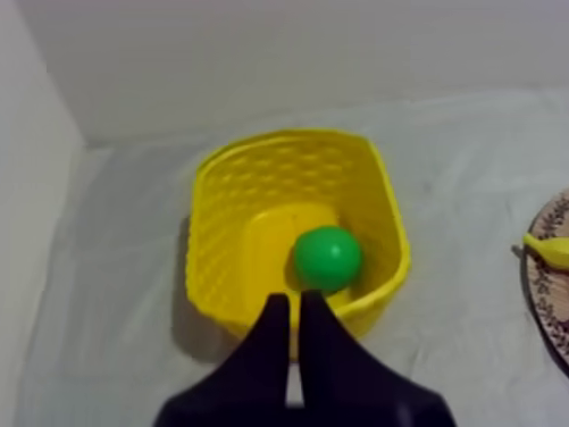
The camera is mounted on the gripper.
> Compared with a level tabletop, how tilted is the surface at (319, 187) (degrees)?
~80 degrees
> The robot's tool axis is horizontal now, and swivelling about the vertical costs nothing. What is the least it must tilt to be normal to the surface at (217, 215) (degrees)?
~11 degrees
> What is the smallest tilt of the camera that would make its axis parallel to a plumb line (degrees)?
~41 degrees
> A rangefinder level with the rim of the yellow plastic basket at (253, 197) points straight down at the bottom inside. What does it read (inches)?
~4.4 inches
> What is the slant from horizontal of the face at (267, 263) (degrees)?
~1 degree
